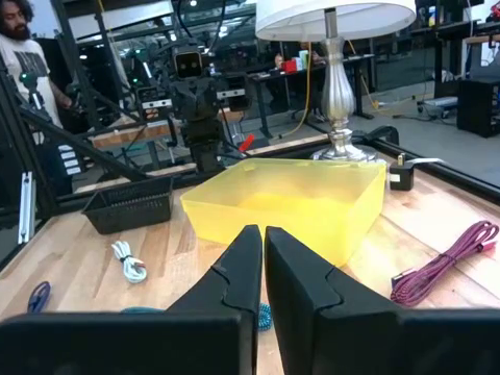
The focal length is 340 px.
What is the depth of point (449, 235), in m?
0.404
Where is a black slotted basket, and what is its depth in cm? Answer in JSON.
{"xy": [131, 206], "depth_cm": 57.6}
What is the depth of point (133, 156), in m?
1.765
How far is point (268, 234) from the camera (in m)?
0.099
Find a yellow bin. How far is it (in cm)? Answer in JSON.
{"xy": [317, 198], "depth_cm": 57.1}
